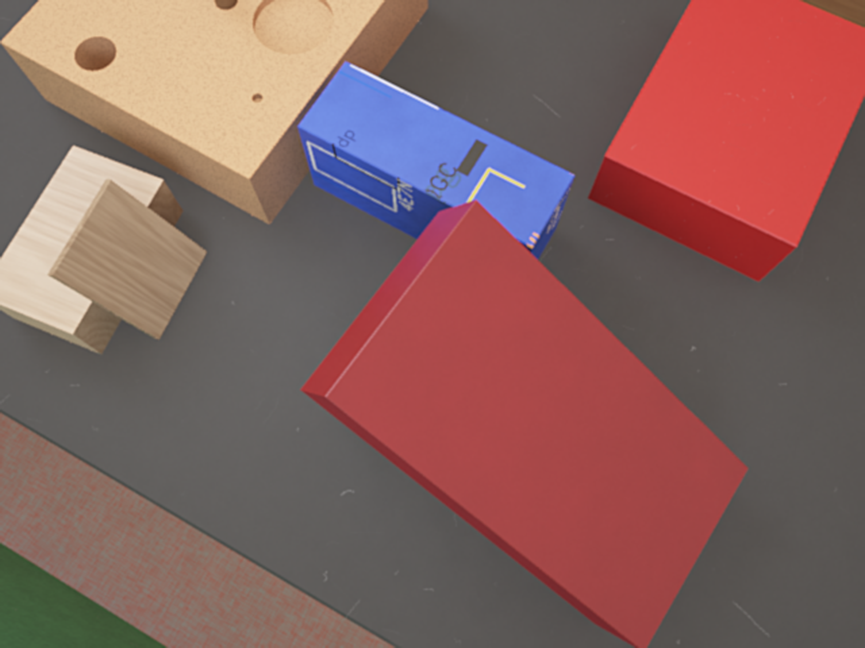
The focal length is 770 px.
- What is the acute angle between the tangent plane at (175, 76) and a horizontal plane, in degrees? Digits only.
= 0
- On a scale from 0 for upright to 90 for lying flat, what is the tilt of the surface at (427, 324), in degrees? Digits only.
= 60
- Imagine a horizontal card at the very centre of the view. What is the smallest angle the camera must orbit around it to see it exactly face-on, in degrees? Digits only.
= 19
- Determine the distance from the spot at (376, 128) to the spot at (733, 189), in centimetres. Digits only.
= 22.6
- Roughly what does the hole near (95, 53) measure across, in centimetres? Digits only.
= 2.8
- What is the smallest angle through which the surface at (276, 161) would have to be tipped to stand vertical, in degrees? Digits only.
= 0
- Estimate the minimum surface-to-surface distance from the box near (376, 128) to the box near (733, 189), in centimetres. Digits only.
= 3.3
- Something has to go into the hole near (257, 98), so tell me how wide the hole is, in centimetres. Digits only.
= 0.7
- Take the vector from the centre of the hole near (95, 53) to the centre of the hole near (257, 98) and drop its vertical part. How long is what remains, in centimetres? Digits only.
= 11.4
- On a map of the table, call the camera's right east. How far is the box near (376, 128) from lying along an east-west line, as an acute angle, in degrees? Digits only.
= 30
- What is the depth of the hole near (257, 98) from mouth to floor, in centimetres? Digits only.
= 0.5
